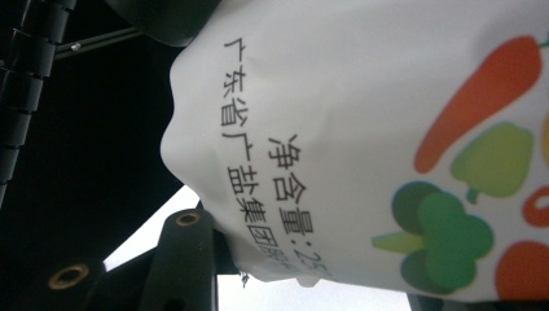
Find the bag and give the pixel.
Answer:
(361, 130)

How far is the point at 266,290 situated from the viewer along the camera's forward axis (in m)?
0.246

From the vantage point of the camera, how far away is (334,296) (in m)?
0.218
